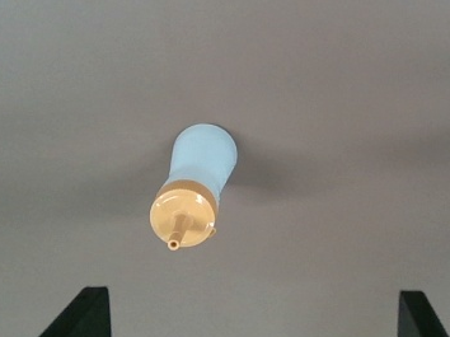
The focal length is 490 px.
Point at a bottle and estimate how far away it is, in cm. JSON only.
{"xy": [204, 154], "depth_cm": 47.3}
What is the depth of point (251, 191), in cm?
56.6
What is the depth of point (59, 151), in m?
0.550
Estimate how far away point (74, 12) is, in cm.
50.6
